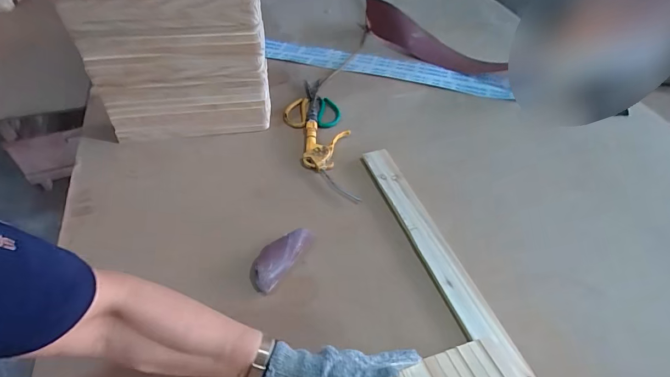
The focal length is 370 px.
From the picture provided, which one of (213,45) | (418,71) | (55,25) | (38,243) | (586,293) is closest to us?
(38,243)

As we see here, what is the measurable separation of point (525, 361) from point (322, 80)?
29.09 inches

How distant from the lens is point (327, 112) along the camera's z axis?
87.3 centimetres

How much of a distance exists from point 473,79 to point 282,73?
49.5 cm

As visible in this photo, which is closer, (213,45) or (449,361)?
(449,361)

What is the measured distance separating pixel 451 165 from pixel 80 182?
71.5 centimetres

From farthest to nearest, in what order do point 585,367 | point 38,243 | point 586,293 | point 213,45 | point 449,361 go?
point 213,45
point 586,293
point 585,367
point 449,361
point 38,243

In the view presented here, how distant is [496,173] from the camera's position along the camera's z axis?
757 millimetres

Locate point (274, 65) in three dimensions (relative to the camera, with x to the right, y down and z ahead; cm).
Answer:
(-16.3, -33.2, 99.9)

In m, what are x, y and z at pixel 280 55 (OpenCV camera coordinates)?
(-0.157, -0.381, 1.065)

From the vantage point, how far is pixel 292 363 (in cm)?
38.2

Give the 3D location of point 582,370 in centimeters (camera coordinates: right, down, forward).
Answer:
(32.6, 24.0, 49.1)

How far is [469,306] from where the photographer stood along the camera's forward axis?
53.3 cm

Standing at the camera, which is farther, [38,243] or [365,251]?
[365,251]

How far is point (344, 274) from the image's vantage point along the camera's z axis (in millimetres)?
580

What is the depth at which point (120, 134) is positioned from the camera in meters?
0.722

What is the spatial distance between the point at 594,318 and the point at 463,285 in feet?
0.599

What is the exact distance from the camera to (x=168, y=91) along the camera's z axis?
69.0 cm

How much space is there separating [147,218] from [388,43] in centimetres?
82.7

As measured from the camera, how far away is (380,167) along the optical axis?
0.731 metres

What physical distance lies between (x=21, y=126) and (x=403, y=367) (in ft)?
5.237

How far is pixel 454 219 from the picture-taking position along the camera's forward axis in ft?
2.275

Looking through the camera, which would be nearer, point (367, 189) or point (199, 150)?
point (367, 189)
